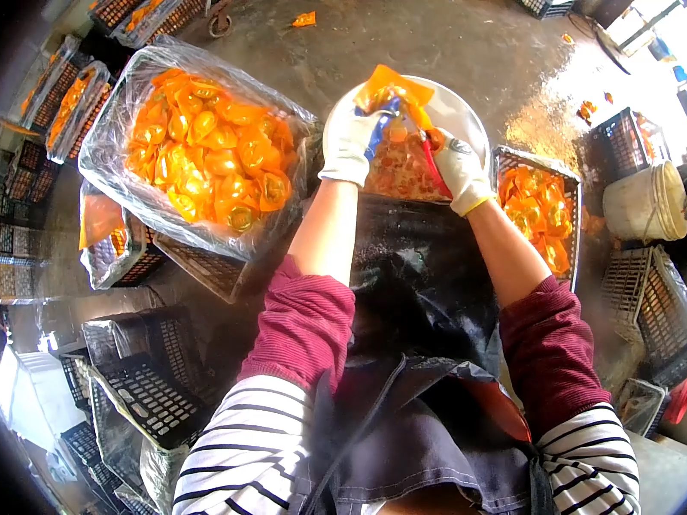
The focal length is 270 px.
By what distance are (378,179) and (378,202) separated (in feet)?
1.090

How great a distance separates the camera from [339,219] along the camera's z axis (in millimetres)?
308

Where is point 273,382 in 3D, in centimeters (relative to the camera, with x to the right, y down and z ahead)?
(-5.8, 10.0, 19.1)

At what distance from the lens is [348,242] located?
320mm

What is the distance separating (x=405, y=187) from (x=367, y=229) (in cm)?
34.8

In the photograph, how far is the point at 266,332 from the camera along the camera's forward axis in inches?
9.04

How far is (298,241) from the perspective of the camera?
0.980 feet

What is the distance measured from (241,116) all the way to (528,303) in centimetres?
56.5

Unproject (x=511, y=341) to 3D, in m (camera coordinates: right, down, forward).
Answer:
(0.179, 0.094, 0.234)

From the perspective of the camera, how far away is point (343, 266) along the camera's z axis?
314 millimetres

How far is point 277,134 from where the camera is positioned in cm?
51.3

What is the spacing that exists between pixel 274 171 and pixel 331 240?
0.888 feet

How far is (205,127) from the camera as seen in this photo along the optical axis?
0.446 m

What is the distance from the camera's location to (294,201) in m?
0.496

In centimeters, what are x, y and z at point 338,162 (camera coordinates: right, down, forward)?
(-0.7, -11.7, 31.3)

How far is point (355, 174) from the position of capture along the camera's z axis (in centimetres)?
32.4
